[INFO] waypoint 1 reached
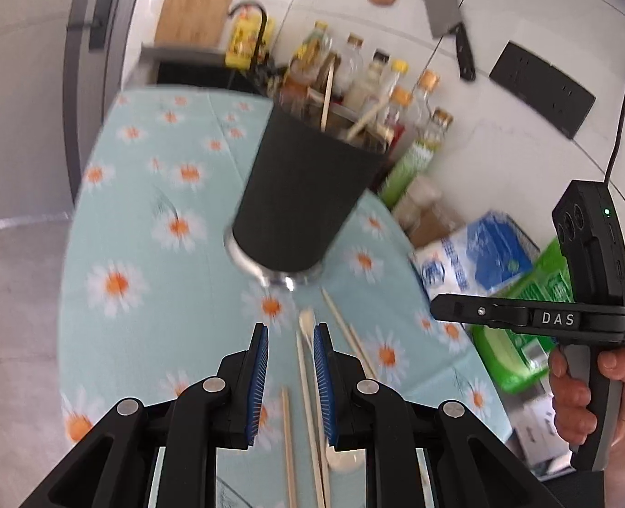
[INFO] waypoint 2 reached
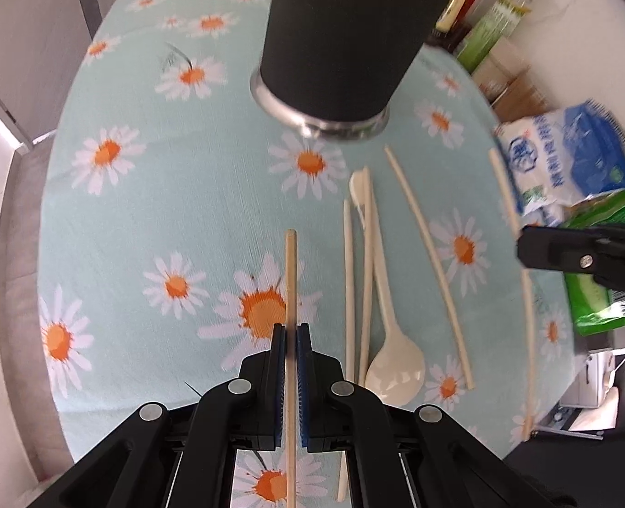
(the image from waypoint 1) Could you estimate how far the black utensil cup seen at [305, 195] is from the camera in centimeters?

21.6 centimeters.

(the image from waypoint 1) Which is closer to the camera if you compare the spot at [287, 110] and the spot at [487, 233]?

The spot at [287, 110].

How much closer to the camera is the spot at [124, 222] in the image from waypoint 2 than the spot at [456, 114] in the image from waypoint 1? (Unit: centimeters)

25.8 centimeters.

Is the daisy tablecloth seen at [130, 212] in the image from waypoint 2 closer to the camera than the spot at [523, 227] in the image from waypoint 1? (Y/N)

Y.

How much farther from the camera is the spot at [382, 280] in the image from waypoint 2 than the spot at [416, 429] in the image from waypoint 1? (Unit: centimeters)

10.1 centimeters.

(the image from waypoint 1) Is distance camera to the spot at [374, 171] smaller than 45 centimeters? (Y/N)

Y.

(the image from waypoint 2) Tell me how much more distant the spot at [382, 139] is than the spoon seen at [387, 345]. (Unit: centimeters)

5.8 centimeters.

